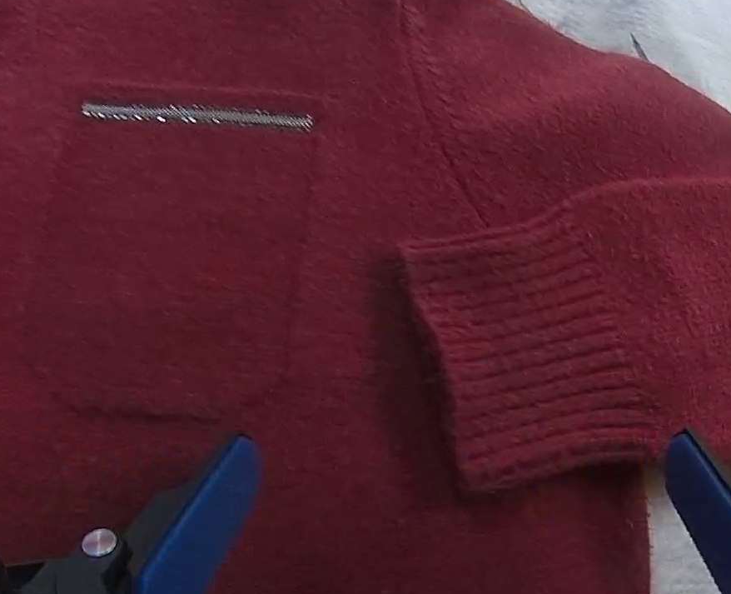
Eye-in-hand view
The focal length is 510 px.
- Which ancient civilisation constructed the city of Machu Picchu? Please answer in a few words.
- The Inca civilisation
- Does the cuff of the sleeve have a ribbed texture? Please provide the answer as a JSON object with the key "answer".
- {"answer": "yes"}
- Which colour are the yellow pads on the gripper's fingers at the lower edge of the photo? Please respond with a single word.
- Blue
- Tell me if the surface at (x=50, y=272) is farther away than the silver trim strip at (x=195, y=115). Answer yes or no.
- No.
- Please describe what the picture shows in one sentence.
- The picture shows a red knitted garment with a chest pocket edged in silver trim and a sleeve folded across its front, lying on a pale surface with a gripper's fingers visible at the lower edge.
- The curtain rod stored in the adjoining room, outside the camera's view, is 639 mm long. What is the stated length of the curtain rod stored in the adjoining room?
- 639 mm
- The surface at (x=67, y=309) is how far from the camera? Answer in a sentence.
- That's 130 mm.
